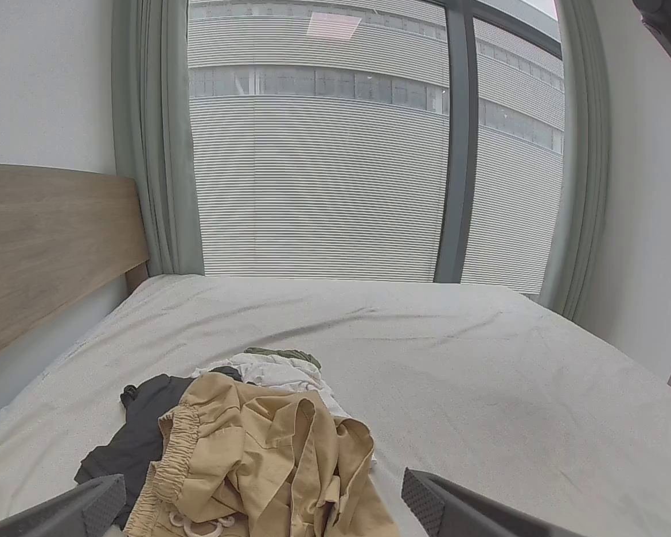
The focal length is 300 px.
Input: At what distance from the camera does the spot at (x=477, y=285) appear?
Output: Close to 1641 mm.
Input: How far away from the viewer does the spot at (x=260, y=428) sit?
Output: Maybe 344 mm.
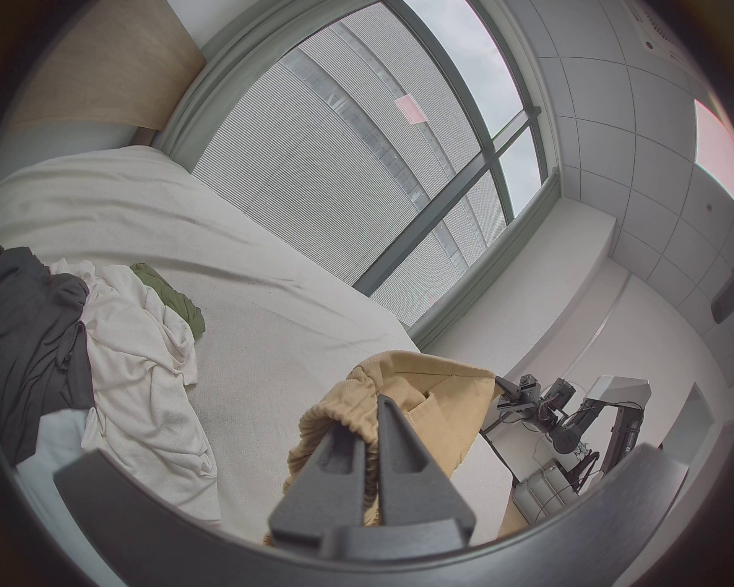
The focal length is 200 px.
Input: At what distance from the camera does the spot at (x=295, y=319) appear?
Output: Close to 538 mm.
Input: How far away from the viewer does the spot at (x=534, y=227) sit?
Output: Maybe 1782 mm.
